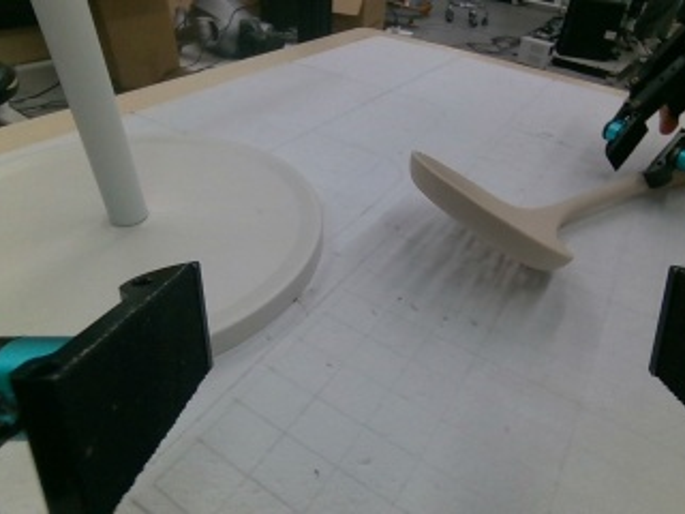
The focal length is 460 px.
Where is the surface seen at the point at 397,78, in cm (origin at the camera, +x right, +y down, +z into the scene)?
(6.3, -20.4, 52.3)

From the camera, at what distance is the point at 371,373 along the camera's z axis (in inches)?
7.69

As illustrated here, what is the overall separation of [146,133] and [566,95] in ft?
1.49

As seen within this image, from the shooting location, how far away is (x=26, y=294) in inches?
8.02

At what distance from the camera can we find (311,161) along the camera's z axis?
35.0cm

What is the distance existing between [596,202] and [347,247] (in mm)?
180

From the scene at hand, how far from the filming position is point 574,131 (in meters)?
0.44

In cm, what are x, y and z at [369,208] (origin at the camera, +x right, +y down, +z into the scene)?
(1.8, -3.1, 30.1)

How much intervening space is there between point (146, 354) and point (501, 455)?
14.3 centimetres

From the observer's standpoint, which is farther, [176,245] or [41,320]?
[176,245]

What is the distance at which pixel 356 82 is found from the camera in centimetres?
50.4

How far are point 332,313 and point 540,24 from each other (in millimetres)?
4692

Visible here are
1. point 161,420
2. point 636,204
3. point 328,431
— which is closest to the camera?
point 161,420

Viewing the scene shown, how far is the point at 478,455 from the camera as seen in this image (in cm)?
16.8

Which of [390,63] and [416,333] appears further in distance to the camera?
[390,63]

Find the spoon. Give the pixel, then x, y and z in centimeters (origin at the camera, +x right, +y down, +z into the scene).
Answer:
(486, 215), at (7.0, -2.0, 22.0)

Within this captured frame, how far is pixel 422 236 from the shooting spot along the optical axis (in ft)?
0.92

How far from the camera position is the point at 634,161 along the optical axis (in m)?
0.39
